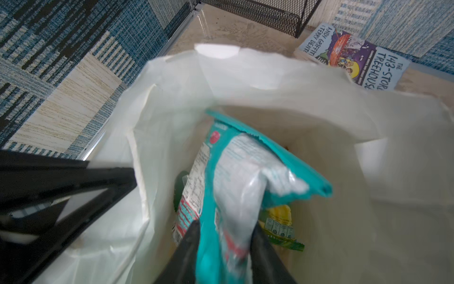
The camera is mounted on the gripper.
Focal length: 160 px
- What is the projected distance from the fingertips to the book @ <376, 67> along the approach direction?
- 290 millimeters
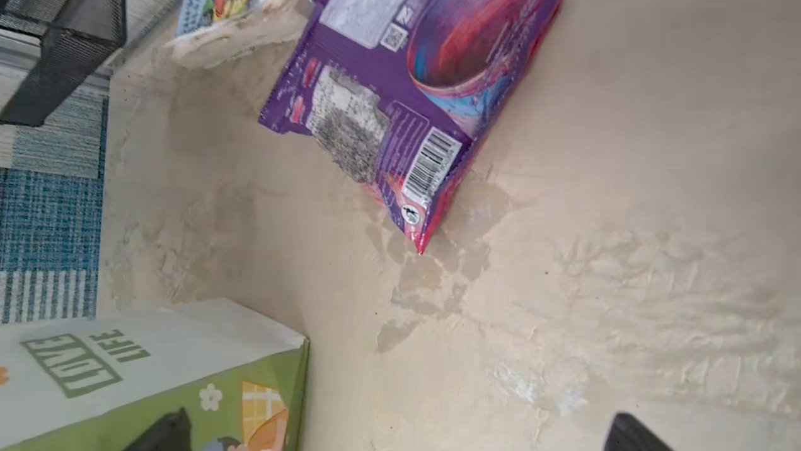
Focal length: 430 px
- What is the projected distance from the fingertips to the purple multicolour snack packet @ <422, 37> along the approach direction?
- 167 millimeters
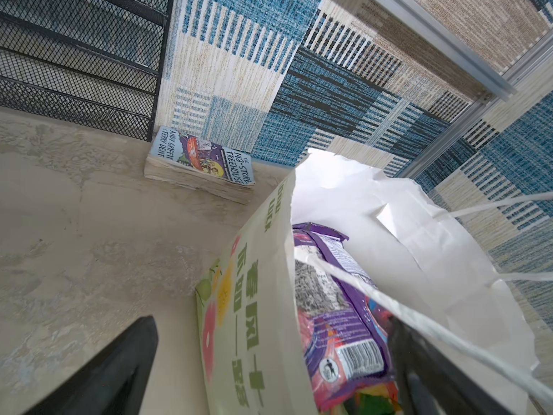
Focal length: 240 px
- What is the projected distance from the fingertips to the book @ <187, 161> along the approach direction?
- 366 millimeters
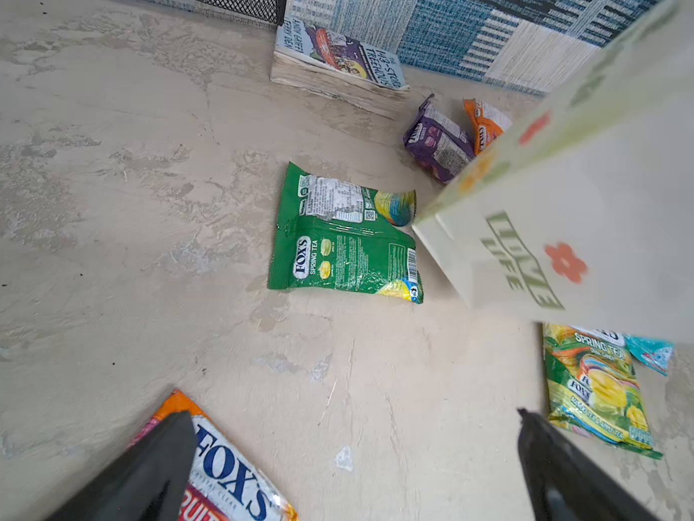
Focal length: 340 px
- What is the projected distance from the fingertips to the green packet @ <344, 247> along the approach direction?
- 253 millimeters
